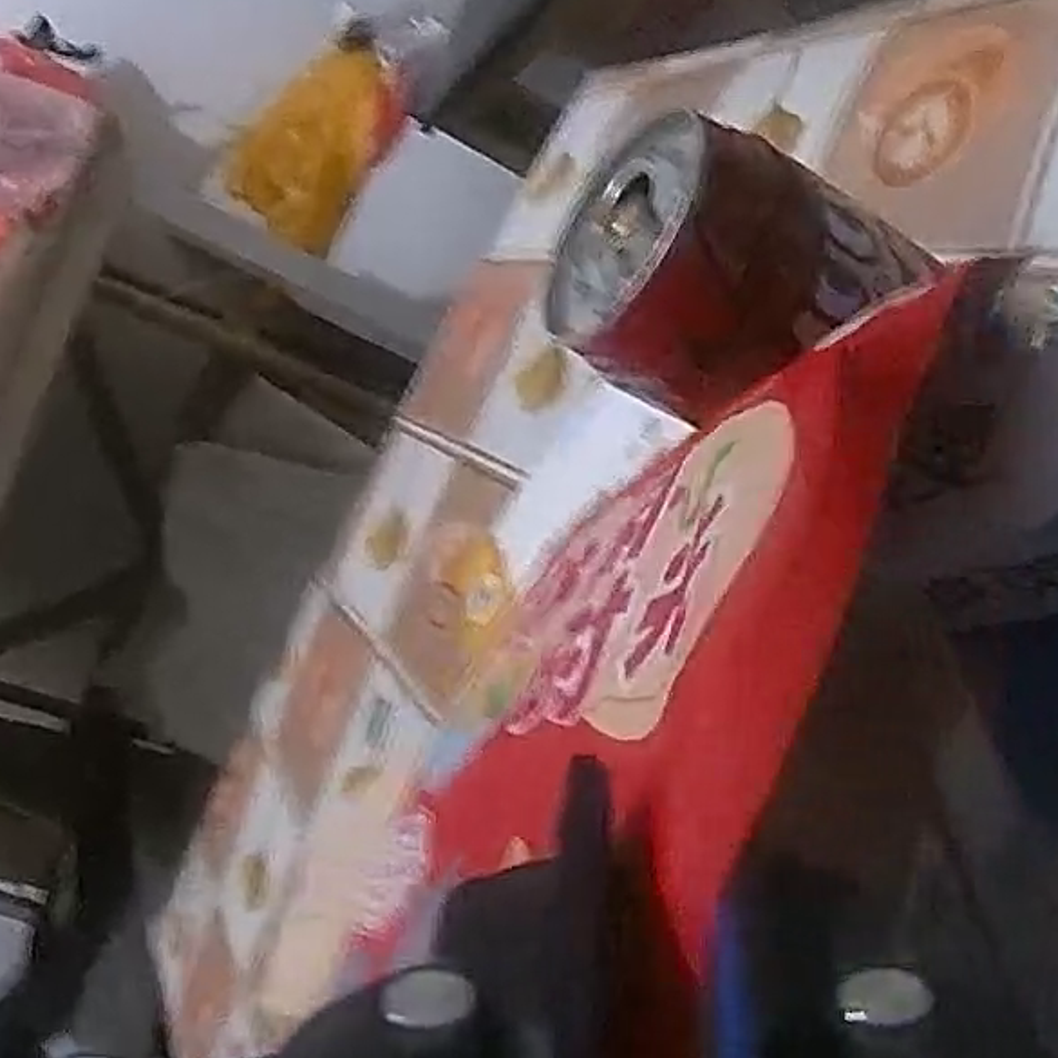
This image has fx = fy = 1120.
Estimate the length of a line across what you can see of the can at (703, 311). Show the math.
Real span: about 6.0 cm
Edge pixels: (644, 398), (803, 167)
Span in the image = sqrt((803 - 644)^2 + (398 - 167)^2) = 280 px
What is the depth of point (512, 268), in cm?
55.1
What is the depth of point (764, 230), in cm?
21.9
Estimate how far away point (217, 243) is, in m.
0.912
